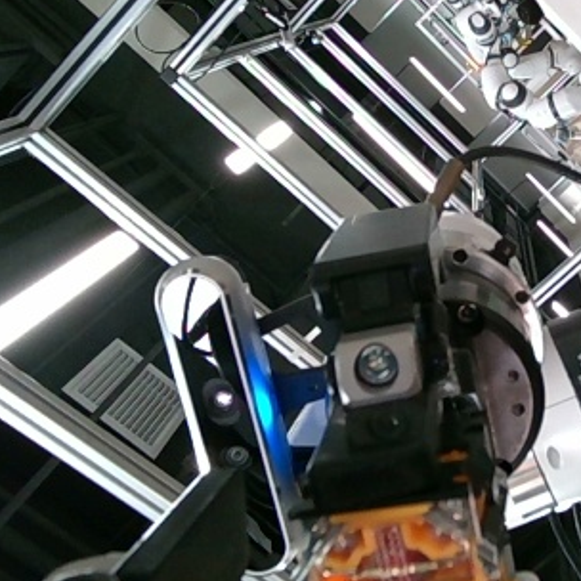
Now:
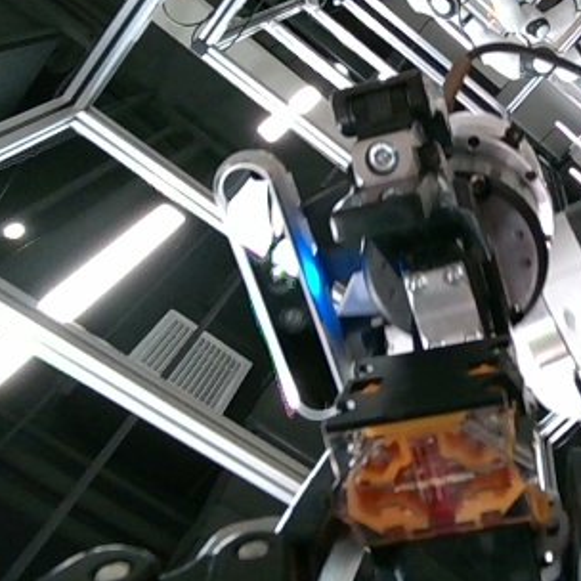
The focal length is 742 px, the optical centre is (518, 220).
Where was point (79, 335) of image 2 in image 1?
[3, 369]
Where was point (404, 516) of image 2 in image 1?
moved
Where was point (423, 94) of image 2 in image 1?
moved
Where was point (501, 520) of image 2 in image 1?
moved
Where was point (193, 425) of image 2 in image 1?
[119, 472]
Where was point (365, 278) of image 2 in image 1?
moved
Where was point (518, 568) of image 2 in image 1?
moved
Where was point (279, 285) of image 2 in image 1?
moved
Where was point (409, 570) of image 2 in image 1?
moved
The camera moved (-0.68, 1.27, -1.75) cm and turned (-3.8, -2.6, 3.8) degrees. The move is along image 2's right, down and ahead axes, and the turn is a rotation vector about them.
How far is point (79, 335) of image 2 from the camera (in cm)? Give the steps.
Match in image 1: (3, 369)
Lens distortion: too large to triangulate
Depth ≈ 95.8 cm
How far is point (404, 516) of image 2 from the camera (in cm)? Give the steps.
Match in image 1: it moved, so can't triangulate
Depth ≈ 14.3 cm
